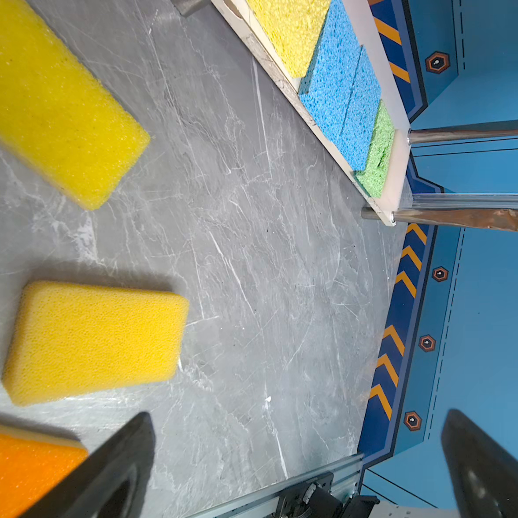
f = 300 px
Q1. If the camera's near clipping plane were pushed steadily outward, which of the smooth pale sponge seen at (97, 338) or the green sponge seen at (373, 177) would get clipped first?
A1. the smooth pale sponge

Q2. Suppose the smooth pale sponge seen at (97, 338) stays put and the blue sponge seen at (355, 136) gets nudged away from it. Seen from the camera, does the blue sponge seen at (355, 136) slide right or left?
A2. right

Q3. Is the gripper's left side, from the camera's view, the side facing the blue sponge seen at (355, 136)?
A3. no

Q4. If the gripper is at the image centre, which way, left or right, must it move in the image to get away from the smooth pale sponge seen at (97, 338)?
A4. right

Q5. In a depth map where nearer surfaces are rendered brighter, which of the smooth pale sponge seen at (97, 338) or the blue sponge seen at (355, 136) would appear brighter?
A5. the smooth pale sponge

